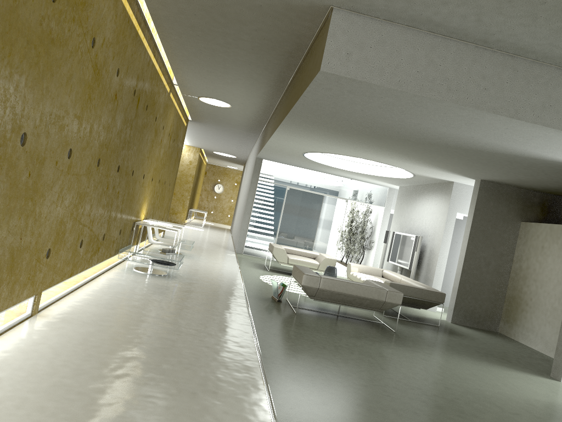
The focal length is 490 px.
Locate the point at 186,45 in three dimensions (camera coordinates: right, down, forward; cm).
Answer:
(-129, -226, 665)

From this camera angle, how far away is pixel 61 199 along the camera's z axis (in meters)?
4.32

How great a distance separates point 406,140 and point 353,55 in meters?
2.64

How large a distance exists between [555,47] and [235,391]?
404cm

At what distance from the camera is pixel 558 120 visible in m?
4.82

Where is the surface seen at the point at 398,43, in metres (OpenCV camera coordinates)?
(1.11, -1.58, 4.61)

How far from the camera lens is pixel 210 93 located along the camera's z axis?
9354 millimetres

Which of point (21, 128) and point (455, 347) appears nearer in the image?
point (21, 128)

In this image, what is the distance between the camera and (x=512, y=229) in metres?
9.07

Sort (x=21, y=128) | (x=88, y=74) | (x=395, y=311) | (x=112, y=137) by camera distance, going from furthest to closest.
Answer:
1. (x=395, y=311)
2. (x=112, y=137)
3. (x=88, y=74)
4. (x=21, y=128)

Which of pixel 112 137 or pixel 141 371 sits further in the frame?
pixel 112 137

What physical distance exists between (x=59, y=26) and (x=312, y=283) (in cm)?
449

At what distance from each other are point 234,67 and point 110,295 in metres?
3.76

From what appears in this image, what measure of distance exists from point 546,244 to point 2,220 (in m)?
8.12

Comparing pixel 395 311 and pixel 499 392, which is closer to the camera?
pixel 499 392

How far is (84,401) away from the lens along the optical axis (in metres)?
2.86

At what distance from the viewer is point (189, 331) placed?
478cm

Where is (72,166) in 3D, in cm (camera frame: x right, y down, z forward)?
(-190, -41, 442)

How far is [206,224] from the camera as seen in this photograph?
24.6 meters

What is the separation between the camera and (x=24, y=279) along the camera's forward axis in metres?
3.85

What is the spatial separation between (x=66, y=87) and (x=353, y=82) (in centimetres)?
256

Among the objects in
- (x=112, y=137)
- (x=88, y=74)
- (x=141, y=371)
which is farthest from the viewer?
(x=112, y=137)

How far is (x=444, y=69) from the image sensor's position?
4674 millimetres
